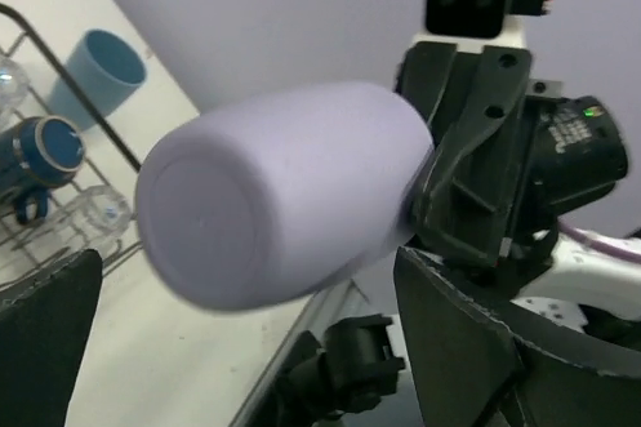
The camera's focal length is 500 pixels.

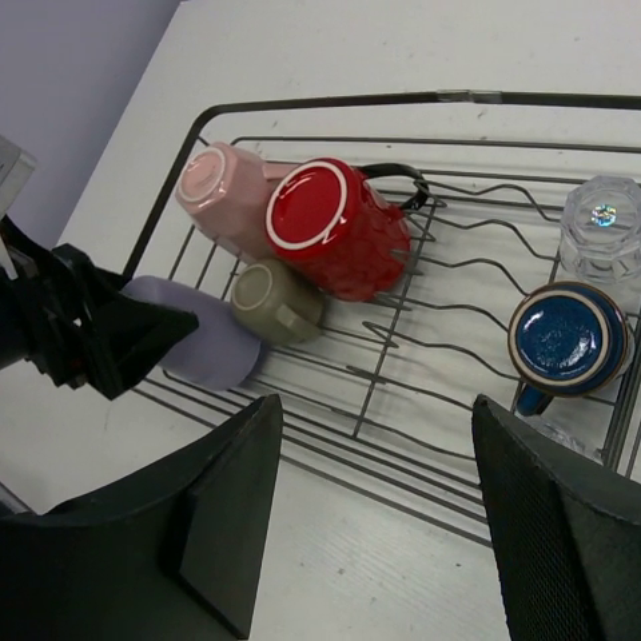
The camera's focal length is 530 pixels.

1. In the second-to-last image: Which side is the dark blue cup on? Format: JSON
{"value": "left"}
